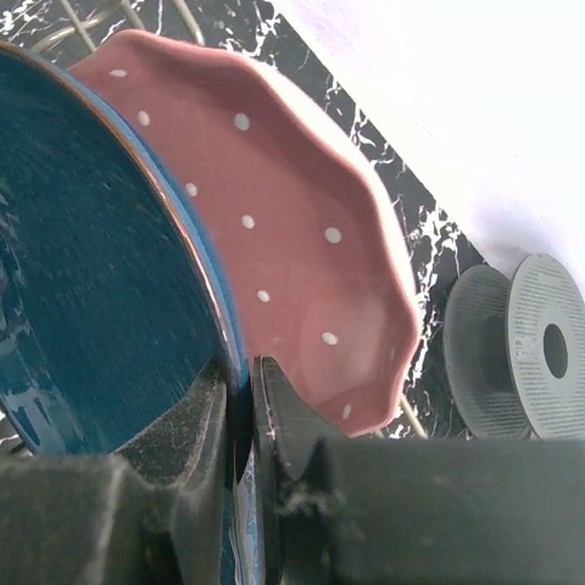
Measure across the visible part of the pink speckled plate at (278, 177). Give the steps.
True span ≈ 14.7 cm
Edges: (170, 40), (397, 397)
Span in pixels = √((397 − 170)² + (397 − 40)²) = 423 px
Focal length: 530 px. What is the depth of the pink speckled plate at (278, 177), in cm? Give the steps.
Distance from the camera = focal length × true span / span in pixels = 530 × 14.7 / 423 = 18.4 cm
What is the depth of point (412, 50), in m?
0.436
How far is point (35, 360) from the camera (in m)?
0.215
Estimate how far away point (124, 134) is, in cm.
12.0
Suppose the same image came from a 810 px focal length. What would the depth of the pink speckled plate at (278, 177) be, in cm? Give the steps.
Distance from the camera = focal length × true span / span in pixels = 810 × 14.7 / 423 = 28.1 cm
